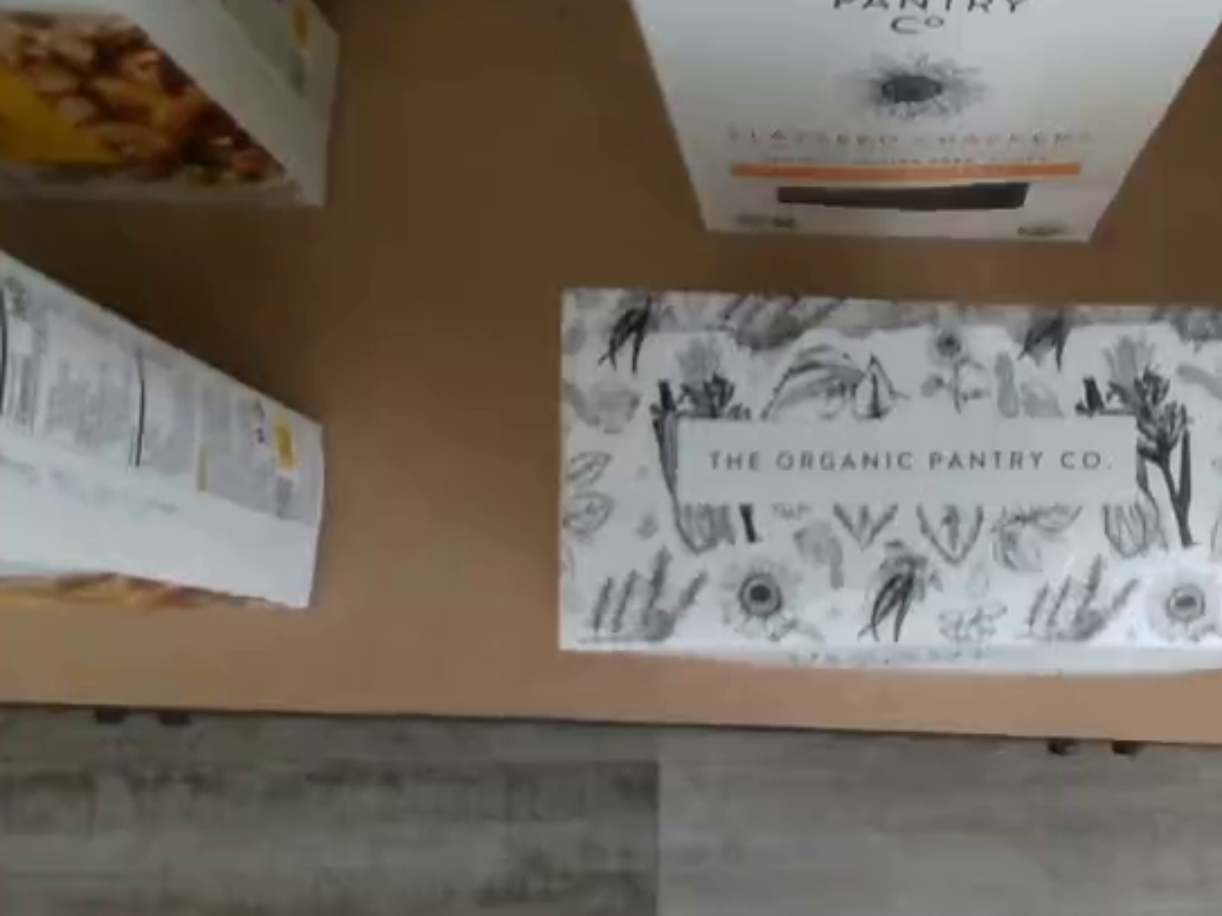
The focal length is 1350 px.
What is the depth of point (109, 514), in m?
0.293
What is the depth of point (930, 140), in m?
0.339
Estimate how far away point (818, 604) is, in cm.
23.1
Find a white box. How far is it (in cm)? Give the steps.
Pixel: (867, 93)
Edge pixels: (665, 94), (1175, 94)
Span in pixels = 1175 - 665 = 510 px
Real span ≈ 11.6 cm
Depth = focal length * real span / span in pixels = 1350 * 11.6 / 510 = 30.7 cm
